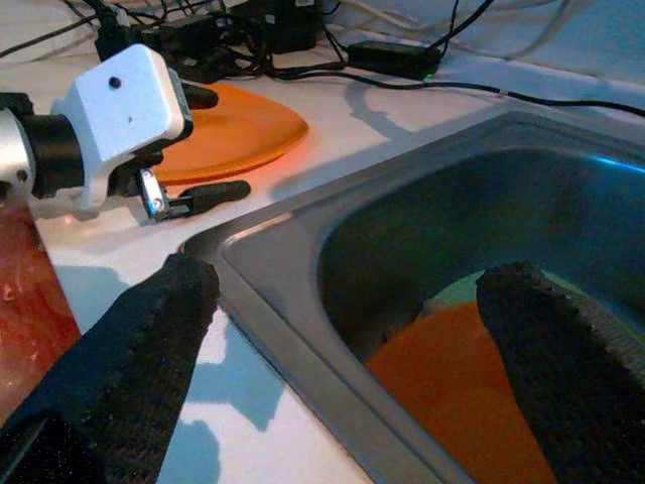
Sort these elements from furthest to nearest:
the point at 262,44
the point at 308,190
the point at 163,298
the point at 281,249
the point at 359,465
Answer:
the point at 262,44
the point at 308,190
the point at 281,249
the point at 359,465
the point at 163,298

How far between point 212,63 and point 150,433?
22.48 inches

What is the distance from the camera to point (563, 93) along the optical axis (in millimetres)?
448

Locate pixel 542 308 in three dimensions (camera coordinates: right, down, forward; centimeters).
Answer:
(4.5, 1.4, 7.9)

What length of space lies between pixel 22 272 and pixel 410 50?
536 mm

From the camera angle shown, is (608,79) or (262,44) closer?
(608,79)

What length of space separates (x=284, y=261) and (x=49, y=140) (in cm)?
14.6

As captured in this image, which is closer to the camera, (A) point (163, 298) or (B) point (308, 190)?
(A) point (163, 298)

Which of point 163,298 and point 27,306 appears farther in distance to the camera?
point 27,306

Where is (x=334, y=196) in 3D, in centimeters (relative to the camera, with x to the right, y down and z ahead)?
(1.5, -3.4, 31.3)

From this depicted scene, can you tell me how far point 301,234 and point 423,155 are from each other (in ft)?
0.526

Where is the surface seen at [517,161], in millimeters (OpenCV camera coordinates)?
(196, -75, 385)

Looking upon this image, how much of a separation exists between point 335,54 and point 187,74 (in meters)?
0.243

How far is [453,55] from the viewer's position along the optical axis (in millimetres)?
541

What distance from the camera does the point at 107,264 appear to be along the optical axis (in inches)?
10.19

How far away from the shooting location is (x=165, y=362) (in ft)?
0.245

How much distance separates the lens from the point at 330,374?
0.187 m

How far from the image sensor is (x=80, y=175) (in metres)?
0.236

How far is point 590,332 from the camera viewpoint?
0.067 metres

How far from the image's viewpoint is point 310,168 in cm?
35.3

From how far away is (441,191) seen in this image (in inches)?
14.38

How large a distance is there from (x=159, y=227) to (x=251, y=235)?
0.069 m

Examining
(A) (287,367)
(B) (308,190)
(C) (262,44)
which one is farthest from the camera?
(C) (262,44)
